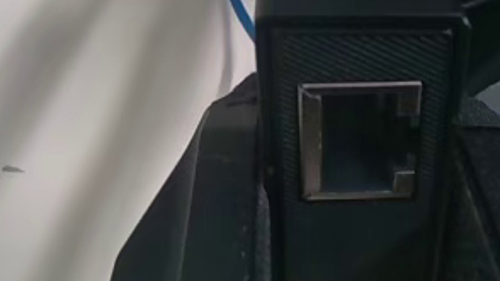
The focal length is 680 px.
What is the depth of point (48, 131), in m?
0.230
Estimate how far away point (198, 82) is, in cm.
28.8
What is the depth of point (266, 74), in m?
0.071
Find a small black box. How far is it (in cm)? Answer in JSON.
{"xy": [361, 26], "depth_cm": 6.7}
